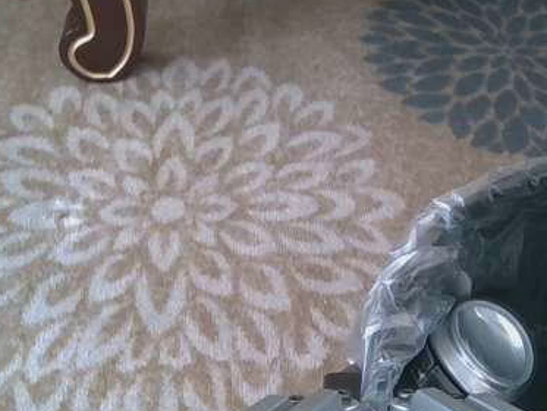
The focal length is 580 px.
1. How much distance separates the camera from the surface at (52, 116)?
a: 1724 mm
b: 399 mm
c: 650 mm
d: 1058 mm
c: 650 mm
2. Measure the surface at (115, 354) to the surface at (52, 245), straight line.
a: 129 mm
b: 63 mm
a: 129 mm
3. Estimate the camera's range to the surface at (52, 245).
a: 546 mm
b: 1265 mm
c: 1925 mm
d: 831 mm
a: 546 mm
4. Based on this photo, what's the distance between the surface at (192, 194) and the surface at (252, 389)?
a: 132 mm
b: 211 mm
b: 211 mm
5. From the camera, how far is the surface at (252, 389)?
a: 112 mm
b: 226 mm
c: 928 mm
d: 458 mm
d: 458 mm
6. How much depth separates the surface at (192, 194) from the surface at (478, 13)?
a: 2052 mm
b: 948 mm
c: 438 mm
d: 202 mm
d: 202 mm
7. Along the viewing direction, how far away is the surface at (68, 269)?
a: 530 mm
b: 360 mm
a: 530 mm
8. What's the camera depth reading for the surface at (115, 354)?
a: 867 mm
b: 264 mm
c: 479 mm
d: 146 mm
c: 479 mm
